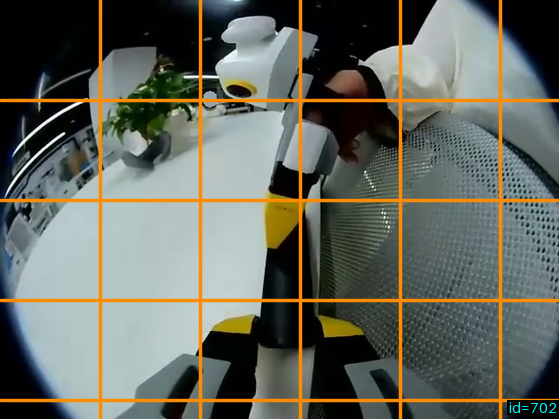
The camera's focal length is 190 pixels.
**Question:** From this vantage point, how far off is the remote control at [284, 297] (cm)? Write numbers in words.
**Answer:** eleven centimetres

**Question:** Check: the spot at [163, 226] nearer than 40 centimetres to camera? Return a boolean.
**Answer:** true

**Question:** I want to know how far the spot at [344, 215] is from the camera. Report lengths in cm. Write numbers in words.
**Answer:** twenty centimetres

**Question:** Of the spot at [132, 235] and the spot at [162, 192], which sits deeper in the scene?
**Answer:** the spot at [162, 192]

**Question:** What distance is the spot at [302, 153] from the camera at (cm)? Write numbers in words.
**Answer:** ten centimetres

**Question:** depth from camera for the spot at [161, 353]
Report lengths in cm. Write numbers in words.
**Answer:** nine centimetres

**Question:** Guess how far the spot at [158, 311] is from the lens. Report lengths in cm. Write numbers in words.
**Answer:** twelve centimetres

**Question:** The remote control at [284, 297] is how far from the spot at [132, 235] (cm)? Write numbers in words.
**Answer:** twenty-four centimetres

